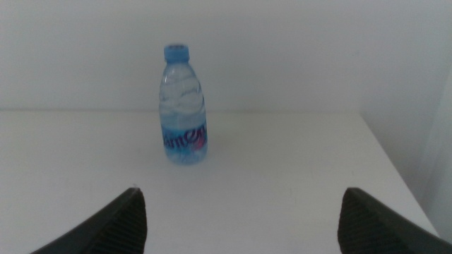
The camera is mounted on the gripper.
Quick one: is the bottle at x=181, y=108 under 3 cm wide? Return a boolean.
False
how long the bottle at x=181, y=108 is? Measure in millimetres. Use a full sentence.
A ruler laid along the bottle at x=181, y=108 would read about 170 mm.
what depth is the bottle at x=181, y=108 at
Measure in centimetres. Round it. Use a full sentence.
From the lens, the bottle at x=181, y=108 is about 43 cm away.
